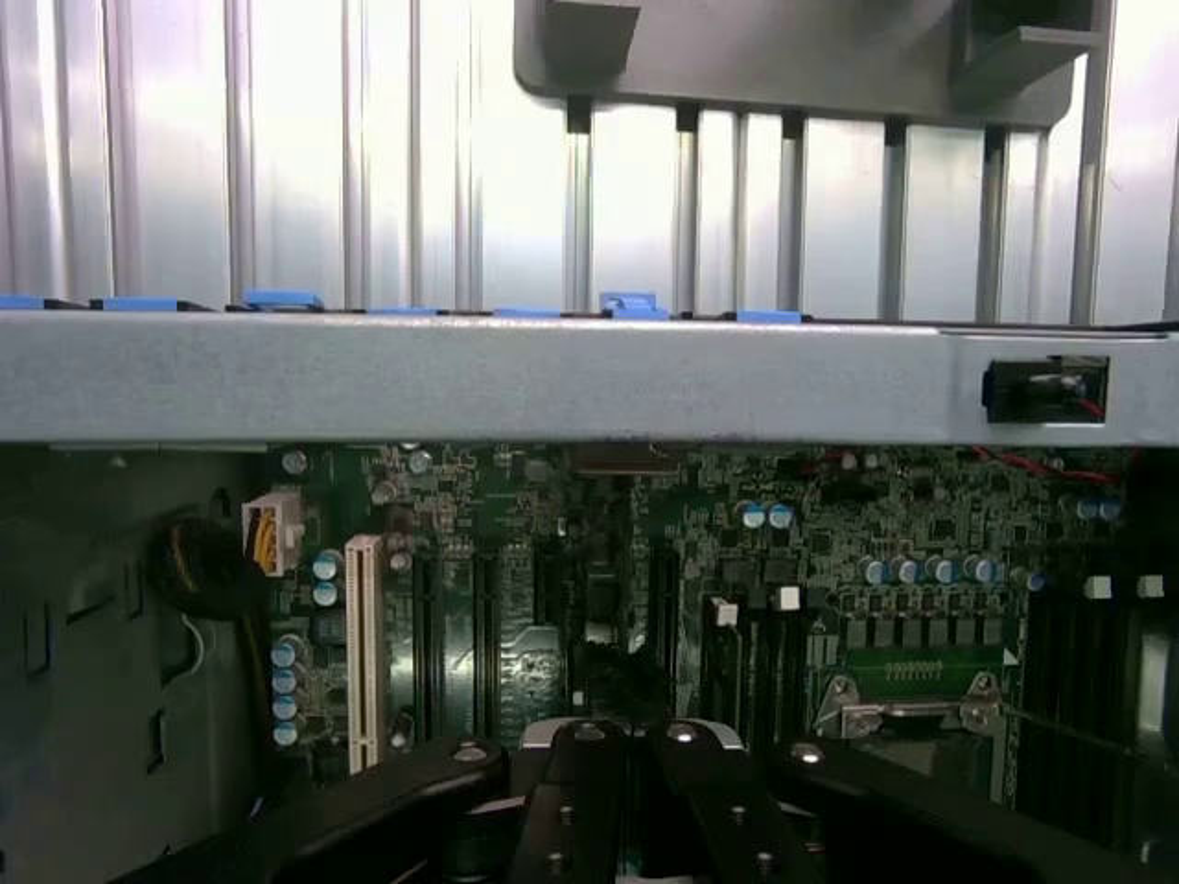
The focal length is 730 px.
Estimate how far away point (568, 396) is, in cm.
9.8
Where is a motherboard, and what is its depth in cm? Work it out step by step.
Location: (837, 590)
Edge pixels: (271, 606), (1024, 626)
Size in pixels = sqrt((1024 - 271)**2 + (626 - 606)**2) = 753 px
Physical size ~ 27.3 cm
Distance = focal length * physical size / size in pixels = 730 * 27.3 / 753 = 26.5 cm
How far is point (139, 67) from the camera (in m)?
0.24
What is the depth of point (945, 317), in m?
0.28
